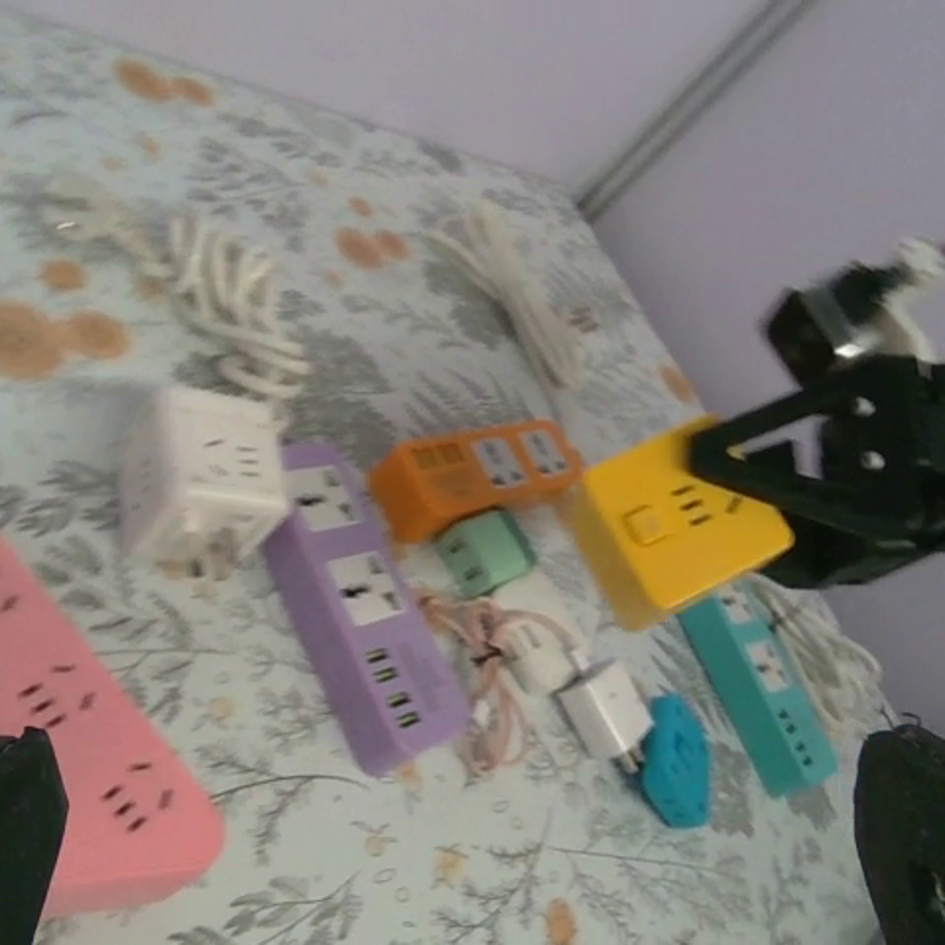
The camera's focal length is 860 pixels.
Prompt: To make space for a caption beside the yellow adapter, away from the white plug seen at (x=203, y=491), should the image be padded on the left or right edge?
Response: right

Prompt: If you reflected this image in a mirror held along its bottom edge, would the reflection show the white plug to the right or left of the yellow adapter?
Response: left

